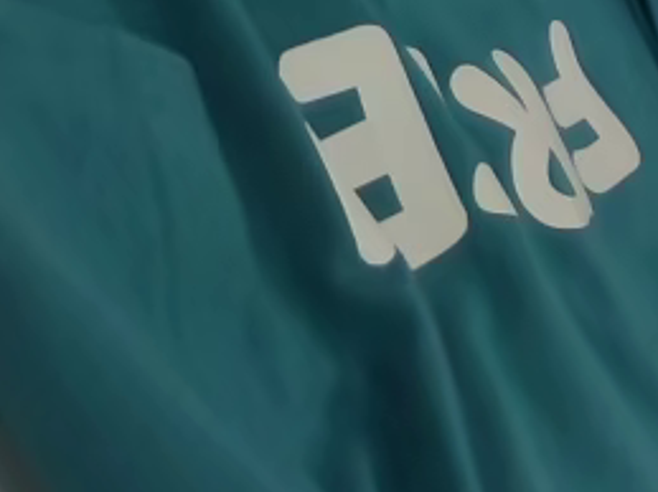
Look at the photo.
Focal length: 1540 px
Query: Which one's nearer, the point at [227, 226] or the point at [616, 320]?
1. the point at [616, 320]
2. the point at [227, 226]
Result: 2
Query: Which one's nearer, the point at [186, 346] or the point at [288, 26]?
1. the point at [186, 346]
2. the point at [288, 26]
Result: 1
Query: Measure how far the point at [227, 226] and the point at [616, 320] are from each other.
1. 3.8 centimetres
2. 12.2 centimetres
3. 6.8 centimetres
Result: 2
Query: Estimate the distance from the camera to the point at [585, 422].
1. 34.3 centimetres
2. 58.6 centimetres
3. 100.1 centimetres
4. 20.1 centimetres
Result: 1
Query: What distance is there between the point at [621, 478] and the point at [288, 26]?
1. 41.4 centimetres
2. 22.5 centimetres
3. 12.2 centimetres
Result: 3
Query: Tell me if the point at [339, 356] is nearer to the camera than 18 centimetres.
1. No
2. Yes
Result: 1
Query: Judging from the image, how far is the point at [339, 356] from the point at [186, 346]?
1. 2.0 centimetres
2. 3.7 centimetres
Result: 2
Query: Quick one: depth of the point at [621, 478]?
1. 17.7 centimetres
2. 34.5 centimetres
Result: 2
